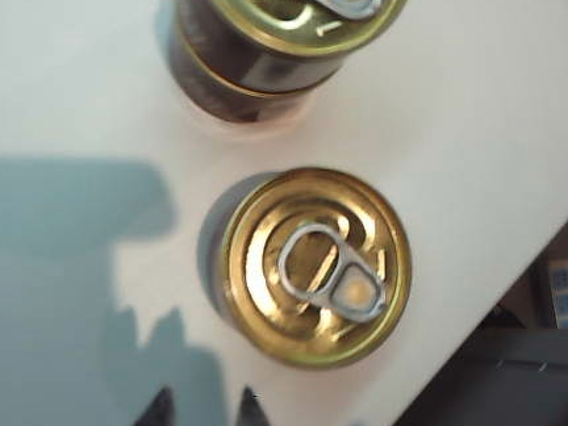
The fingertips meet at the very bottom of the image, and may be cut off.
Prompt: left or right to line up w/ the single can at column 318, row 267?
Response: Right

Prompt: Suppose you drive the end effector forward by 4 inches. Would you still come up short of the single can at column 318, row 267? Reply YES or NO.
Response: NO

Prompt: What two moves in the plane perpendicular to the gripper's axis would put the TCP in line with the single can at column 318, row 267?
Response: Right by 0.9 inches, down by 0.9 inches

